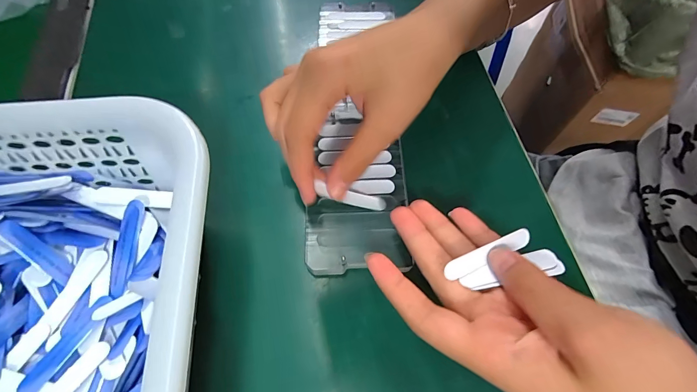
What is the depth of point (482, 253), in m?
0.170
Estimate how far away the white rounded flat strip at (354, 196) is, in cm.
21.7
